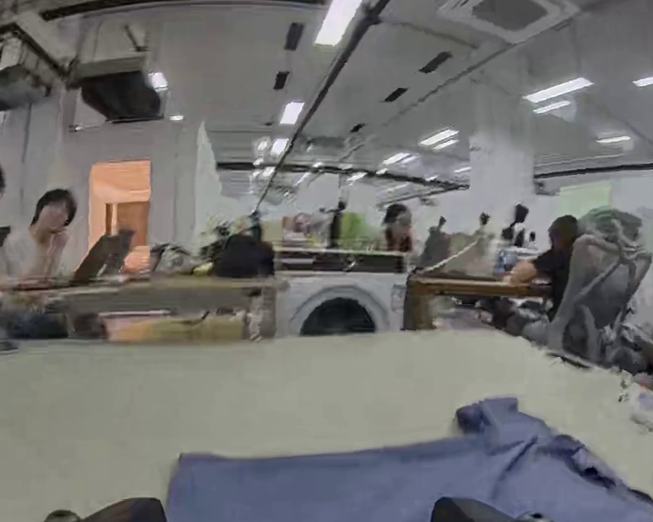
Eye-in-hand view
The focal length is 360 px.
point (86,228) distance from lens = 540.6 cm.
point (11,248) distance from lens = 131.6 cm.
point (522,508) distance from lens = 33.3 cm.
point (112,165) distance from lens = 554.0 cm.
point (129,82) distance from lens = 437.7 cm.
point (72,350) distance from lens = 87.8 cm.
